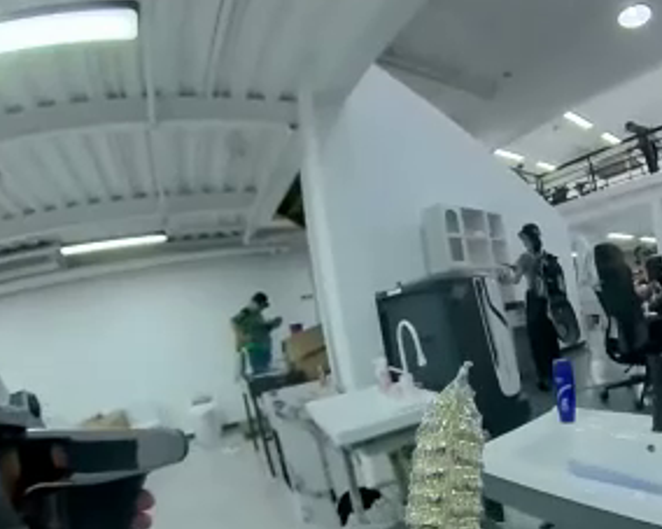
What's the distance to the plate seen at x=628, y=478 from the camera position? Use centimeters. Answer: 40.7 cm
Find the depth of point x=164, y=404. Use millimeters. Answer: 4759 mm
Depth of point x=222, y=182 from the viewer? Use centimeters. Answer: 403.2 cm
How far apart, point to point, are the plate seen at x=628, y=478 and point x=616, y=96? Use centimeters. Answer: 709.6 cm
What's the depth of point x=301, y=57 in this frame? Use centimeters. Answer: 230.1 cm
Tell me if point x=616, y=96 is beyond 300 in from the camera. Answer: Nope
